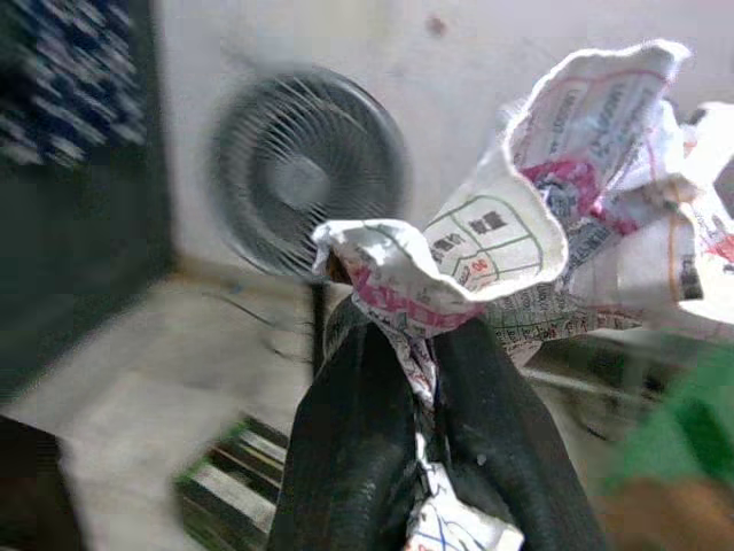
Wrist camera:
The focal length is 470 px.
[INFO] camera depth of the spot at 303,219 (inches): 23
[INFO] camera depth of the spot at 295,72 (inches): 21
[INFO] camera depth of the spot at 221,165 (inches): 22
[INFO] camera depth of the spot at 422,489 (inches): 2
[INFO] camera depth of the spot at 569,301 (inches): 3
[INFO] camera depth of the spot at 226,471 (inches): 31
